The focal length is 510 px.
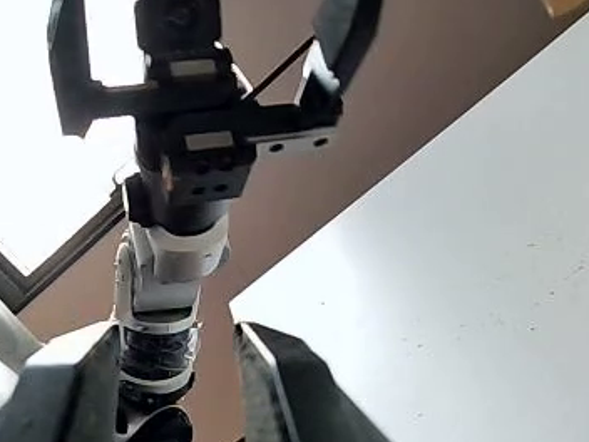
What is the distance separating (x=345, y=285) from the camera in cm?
66.0

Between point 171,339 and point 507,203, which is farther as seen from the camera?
point 507,203

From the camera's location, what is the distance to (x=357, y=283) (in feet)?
2.11

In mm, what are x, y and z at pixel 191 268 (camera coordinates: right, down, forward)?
(-62, 28, 304)

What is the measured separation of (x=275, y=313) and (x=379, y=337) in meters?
0.24

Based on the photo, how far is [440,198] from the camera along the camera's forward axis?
692mm

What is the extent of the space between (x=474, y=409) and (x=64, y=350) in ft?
1.17

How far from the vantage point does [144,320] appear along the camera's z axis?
337mm

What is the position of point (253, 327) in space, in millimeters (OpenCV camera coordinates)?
(-8, 20, 95)

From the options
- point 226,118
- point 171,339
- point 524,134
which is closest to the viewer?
point 226,118

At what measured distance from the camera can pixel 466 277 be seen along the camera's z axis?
0.52 m

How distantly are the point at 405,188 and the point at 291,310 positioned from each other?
0.25m

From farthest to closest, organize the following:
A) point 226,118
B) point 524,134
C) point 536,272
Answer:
point 524,134 → point 536,272 → point 226,118

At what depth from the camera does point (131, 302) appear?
329 mm

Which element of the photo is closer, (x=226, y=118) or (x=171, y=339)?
(x=226, y=118)

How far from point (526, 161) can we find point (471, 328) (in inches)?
10.15

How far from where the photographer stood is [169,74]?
24.8 cm

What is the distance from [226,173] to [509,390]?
258 millimetres

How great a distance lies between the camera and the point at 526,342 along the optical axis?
1.314 ft

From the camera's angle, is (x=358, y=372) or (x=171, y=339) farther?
(x=358, y=372)

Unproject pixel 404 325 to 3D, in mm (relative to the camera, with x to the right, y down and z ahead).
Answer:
(105, 103, 512)

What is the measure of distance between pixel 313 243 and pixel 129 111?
632 mm

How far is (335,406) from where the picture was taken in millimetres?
70
